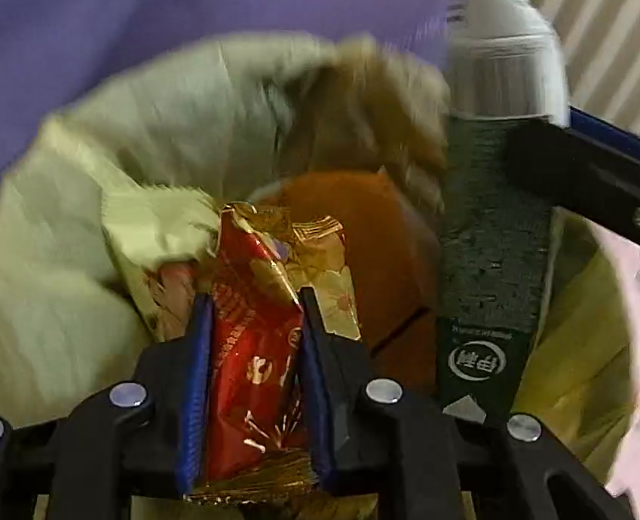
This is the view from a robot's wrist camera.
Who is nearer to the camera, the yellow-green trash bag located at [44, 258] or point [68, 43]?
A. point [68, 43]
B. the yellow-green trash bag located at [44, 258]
B
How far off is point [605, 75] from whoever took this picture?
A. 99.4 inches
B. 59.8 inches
B
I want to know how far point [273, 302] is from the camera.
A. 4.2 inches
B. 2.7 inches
A
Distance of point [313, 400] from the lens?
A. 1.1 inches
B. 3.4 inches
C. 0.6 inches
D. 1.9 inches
B
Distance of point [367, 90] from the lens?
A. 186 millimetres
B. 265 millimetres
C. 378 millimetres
A
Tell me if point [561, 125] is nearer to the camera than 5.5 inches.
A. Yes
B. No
A
